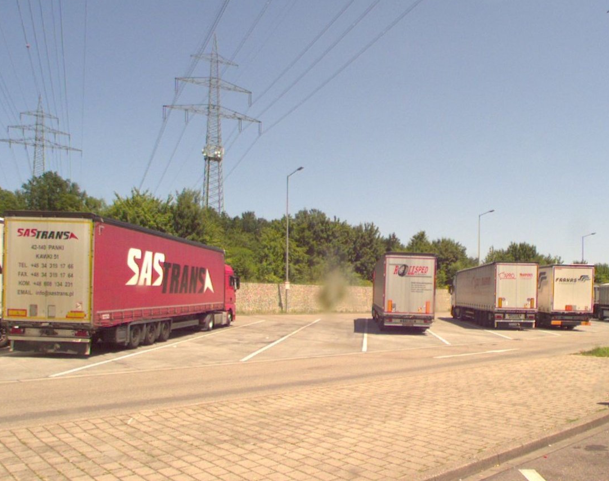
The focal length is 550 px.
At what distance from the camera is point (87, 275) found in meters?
15.4

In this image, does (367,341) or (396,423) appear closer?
(396,423)

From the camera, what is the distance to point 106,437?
19.4 feet

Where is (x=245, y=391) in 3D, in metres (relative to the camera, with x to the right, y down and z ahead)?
(-1.02, 2.66, 9.64)

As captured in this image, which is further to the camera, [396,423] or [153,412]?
[153,412]

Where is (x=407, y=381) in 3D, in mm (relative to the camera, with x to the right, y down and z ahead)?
(1919, 2557, 9662)

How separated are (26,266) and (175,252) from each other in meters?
6.60

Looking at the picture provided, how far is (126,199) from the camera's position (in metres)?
48.3

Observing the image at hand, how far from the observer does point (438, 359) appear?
14895mm

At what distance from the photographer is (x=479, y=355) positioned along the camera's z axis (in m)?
15.6

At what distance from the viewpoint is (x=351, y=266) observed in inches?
2329

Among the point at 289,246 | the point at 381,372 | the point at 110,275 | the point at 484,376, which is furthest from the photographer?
the point at 289,246

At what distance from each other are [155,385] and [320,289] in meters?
41.5

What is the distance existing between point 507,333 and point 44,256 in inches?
854

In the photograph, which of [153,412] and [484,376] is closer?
[153,412]

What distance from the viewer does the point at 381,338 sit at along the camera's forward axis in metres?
24.1

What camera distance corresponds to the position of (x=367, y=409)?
717 centimetres

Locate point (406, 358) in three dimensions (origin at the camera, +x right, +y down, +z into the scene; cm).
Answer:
(308, 344, 1568)

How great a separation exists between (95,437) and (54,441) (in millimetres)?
397

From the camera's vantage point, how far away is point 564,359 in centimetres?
1301

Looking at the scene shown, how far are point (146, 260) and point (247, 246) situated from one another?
114 ft

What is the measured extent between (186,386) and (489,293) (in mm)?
25553

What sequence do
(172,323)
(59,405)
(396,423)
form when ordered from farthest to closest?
1. (172,323)
2. (59,405)
3. (396,423)
